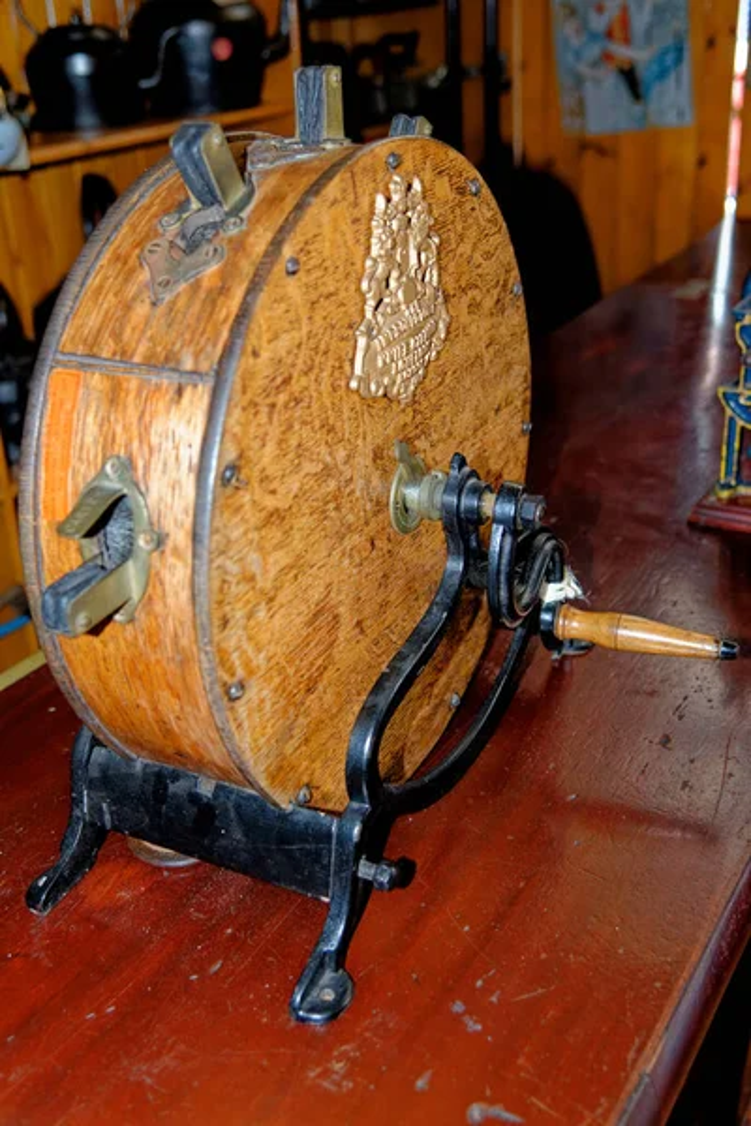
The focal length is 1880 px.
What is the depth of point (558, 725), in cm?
122.4
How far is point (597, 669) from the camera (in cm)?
129.2
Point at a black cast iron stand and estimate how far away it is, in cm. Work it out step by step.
Position in the image: (370, 804)
Edge pixels: (38, 911), (562, 550)
Apparent size = √((562 - 38)² + (911 - 550)²) = 636 px
Real size ≈ 35.7 cm
Distance = focal length × real size / apparent size = 1880 × 35.7 / 636 = 105.5 cm
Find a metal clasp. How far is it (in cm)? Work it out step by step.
Position in the image: (198, 211)
Edge pixels: (162, 303), (222, 130)
Apparent size = √((222 - 162)² + (303 - 130)²) = 183 px
Real size ≈ 9.2 cm
Distance = focal length × real size / apparent size = 1880 × 9.2 / 183 = 94.5 cm
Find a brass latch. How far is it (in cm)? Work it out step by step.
Position in the image: (104, 554)
Edge pixels: (79, 635), (128, 460)
Apparent size = √((128 - 79)² + (635 - 460)²) = 182 px
Real size ≈ 9.0 cm
Distance = focal length × real size / apparent size = 1880 × 9.0 / 182 = 93.0 cm
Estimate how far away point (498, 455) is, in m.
1.194
